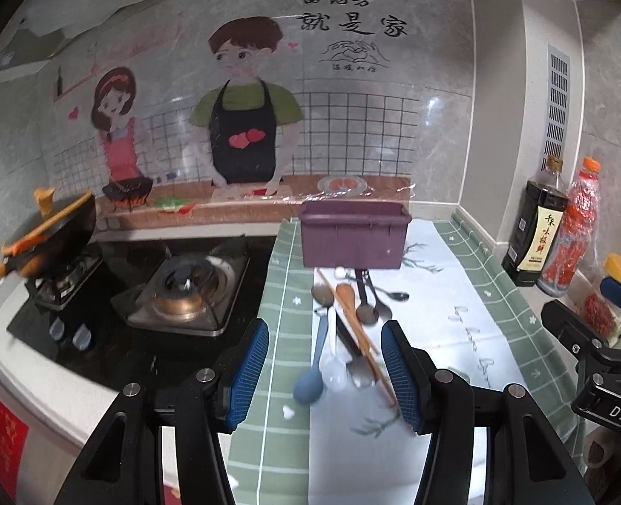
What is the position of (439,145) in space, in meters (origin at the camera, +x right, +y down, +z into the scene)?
(0.305, -0.258, 0.535)

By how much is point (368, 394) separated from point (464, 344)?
6.46 inches

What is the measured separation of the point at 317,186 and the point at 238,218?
0.216 metres

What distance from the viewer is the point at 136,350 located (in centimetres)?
31.3

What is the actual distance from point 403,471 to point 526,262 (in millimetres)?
427

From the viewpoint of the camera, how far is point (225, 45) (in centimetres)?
42.5

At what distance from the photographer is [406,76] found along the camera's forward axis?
0.453m

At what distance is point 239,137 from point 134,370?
515 mm

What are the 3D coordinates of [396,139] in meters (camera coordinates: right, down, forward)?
(0.194, -0.259, 0.539)

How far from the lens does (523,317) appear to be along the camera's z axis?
325 millimetres

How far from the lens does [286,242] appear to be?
557 mm

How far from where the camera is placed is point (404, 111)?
49.9 centimetres

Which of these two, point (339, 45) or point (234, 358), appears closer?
point (234, 358)

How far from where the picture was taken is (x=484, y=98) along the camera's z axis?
1.360 feet

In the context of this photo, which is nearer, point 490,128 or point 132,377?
point 132,377

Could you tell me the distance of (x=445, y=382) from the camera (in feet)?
0.218

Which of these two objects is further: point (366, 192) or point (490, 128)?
point (366, 192)
